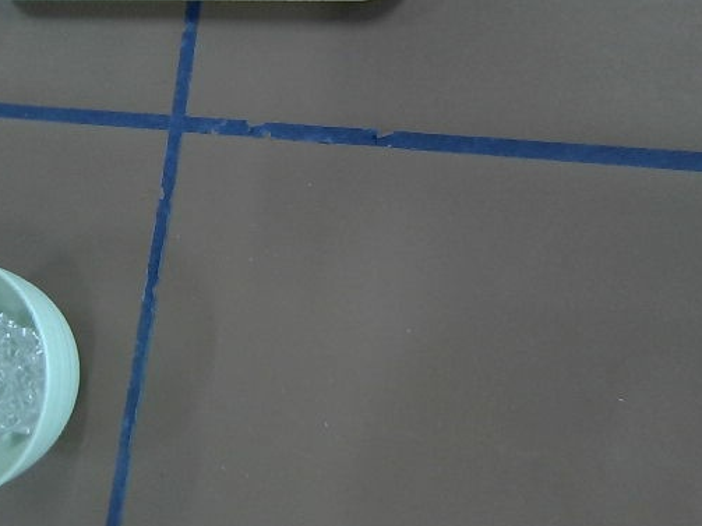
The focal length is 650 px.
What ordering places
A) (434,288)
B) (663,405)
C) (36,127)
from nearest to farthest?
(663,405), (434,288), (36,127)

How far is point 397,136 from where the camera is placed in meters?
0.367

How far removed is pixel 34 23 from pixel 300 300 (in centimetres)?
27.1

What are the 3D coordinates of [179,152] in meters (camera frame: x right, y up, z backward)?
(-0.106, 0.068, -0.408)

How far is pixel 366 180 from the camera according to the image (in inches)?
14.56

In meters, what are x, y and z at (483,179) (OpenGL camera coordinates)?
(0.072, 0.046, -0.350)

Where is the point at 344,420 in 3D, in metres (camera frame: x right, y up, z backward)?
(-0.004, -0.088, -0.359)

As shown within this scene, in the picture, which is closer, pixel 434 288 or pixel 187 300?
pixel 434 288

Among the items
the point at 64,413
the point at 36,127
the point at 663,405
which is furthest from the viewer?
the point at 36,127

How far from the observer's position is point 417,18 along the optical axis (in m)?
0.371

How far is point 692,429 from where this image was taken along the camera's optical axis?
1.002ft

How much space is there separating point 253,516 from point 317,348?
10.4 cm

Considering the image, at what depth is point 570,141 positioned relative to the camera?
1.109 feet

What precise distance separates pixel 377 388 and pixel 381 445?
0.102 ft

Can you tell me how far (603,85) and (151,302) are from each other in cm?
28.9

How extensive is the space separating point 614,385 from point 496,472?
0.076m

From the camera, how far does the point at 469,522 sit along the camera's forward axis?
1.088 feet

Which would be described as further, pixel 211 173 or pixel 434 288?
pixel 211 173

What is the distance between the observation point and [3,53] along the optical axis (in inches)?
18.02

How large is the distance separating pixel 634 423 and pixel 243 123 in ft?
0.907

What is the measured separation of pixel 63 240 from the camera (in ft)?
1.400

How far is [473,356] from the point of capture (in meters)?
0.341
